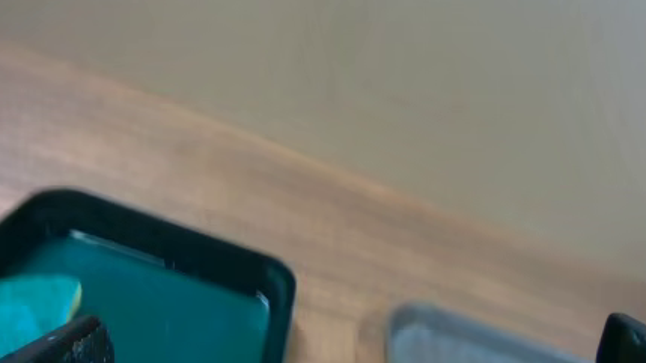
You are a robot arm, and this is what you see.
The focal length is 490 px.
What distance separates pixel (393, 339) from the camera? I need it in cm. It's about 39.6 centimeters away.
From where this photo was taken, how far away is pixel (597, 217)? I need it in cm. It's roughly 64.1 centimeters from the lens.
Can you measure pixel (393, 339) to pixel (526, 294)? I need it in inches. Roughly 8.9 inches.
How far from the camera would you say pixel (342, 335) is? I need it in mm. Maybe 384 millimeters.
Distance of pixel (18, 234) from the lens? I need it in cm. Somewhere near 32.4 centimeters.
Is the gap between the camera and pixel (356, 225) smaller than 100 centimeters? Yep.
